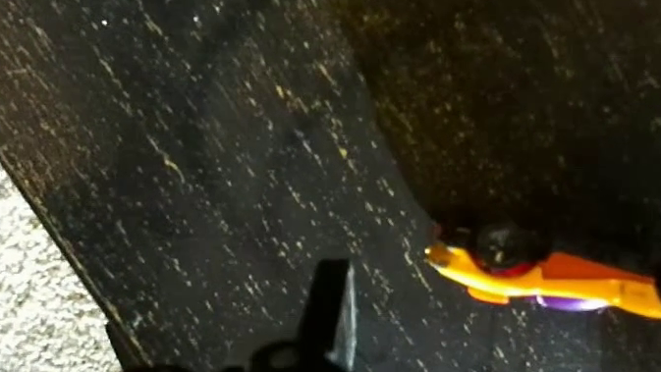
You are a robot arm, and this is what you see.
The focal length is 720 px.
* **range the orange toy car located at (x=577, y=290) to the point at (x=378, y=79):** 7.6 cm.
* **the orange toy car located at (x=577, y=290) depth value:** 16.9 cm.
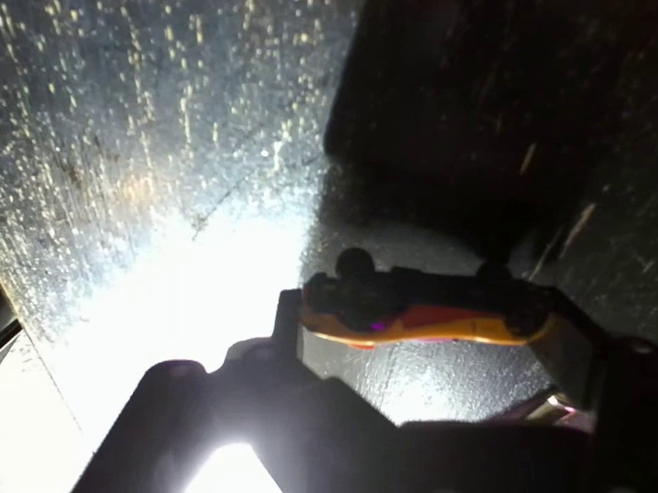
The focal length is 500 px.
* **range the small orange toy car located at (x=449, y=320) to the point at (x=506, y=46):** 7.1 cm.
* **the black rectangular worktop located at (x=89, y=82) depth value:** 13.2 cm.
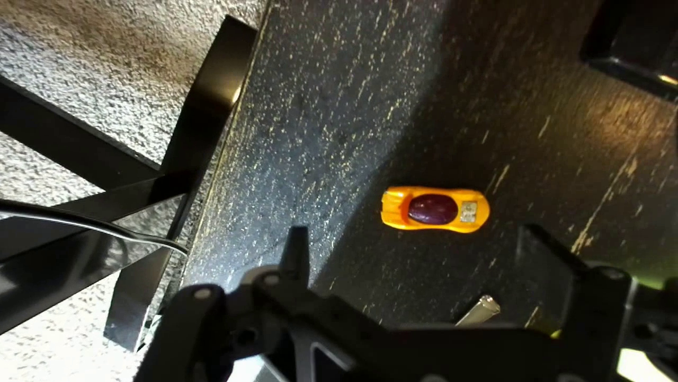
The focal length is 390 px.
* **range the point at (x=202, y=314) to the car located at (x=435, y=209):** 19.0 cm.
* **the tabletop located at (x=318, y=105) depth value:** 28.0 cm.
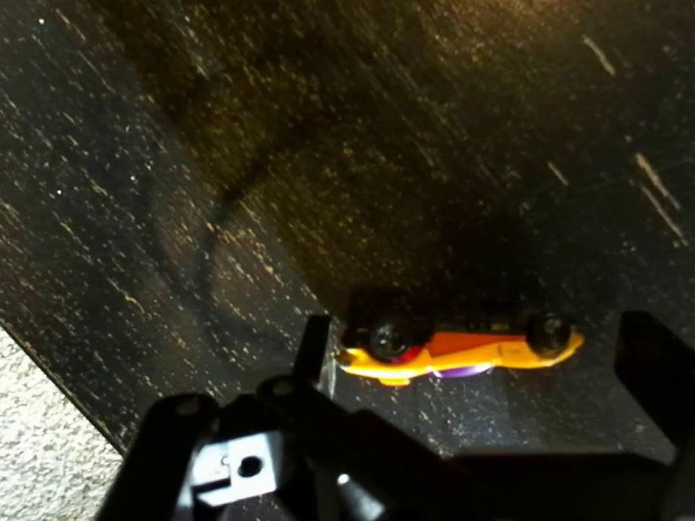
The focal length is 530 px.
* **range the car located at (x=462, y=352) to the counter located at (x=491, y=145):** 6.7 cm.
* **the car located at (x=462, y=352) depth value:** 15.3 cm.
